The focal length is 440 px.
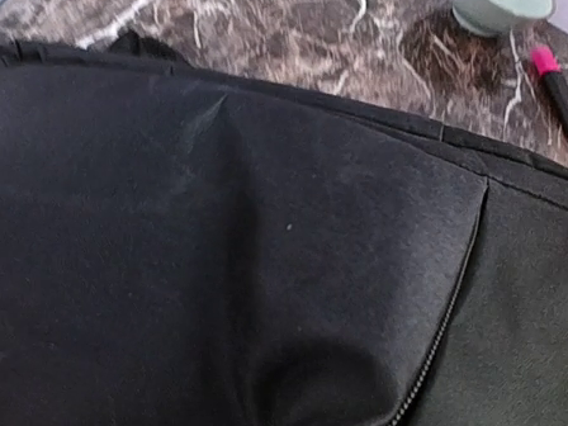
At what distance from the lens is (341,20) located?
356 mm

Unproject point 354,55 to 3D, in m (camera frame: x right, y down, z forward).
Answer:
(0.058, -0.130, 0.339)

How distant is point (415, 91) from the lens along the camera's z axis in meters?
0.33

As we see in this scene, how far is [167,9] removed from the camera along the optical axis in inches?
13.50

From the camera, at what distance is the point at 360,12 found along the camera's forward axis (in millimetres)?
365

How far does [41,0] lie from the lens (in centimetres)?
34.0

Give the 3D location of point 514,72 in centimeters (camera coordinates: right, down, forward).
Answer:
(21.8, -13.3, 35.9)

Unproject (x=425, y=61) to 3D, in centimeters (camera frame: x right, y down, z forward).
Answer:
(12.2, -13.0, 34.7)

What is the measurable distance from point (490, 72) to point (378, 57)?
0.11 m

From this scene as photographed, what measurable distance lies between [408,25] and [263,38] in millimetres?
138

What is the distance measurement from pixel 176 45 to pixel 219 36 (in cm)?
3.6

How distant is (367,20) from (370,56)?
0.152ft

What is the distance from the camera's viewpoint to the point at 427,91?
332 mm

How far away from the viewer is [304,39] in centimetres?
34.1

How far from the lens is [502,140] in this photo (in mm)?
322

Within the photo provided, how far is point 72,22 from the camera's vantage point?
33.0 cm
